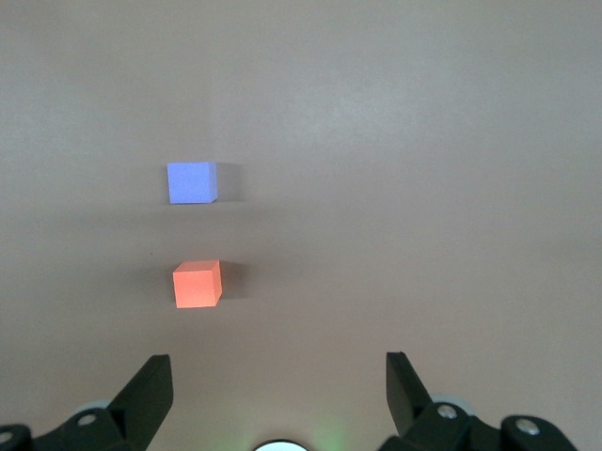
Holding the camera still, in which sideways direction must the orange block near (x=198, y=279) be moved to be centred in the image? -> Right.
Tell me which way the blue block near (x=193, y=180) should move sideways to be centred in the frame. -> Right.
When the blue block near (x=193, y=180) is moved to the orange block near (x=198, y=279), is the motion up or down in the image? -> Down.
